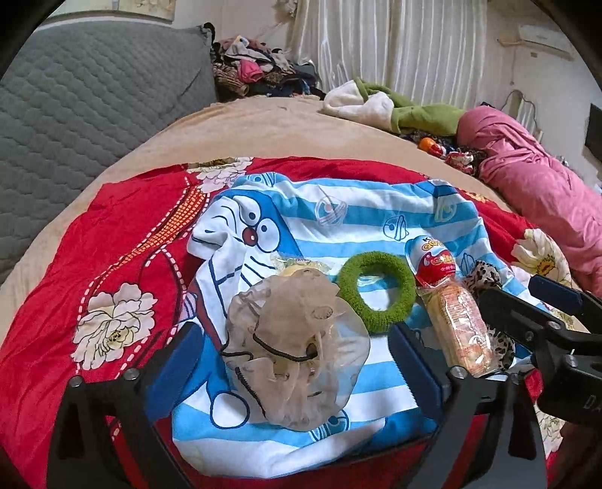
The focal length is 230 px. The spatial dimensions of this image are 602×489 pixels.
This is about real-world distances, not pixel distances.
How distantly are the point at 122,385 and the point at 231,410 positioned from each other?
79 millimetres

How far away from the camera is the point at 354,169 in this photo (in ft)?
1.07

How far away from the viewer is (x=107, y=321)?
150 mm

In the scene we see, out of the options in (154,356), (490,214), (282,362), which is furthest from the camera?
(490,214)

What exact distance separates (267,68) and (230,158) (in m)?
1.41

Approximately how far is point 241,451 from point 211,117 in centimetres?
94.6

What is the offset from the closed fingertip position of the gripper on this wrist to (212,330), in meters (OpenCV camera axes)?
(-0.055, 0.013, 0.009)

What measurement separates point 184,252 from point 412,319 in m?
0.23

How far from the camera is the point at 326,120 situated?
71.6cm

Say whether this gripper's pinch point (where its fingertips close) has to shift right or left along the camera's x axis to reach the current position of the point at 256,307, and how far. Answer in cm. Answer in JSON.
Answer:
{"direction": "left", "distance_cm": 2.3}

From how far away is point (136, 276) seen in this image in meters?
0.18

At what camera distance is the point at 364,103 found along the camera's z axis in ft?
2.47

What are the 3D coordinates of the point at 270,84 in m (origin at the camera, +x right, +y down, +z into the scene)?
(-0.185, -1.177, 1.254)

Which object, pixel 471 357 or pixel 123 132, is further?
pixel 123 132

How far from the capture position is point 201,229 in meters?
0.18

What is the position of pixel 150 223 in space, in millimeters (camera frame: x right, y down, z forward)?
(-182, -43, 245)

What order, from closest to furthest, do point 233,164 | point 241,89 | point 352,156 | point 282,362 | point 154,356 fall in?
1. point 154,356
2. point 282,362
3. point 233,164
4. point 352,156
5. point 241,89

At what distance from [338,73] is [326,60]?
0.610 feet

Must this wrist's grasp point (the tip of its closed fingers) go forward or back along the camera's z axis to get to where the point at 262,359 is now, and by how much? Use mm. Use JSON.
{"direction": "back", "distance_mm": 27}

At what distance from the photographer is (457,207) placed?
22.9cm

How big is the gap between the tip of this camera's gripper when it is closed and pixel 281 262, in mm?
104

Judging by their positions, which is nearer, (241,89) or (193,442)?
(193,442)

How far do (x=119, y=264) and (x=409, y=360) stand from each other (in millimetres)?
254

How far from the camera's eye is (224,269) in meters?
0.16

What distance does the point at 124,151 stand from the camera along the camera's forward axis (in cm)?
52.2

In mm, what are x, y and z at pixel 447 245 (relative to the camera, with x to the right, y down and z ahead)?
(191, -16, 251)

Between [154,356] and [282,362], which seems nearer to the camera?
[154,356]
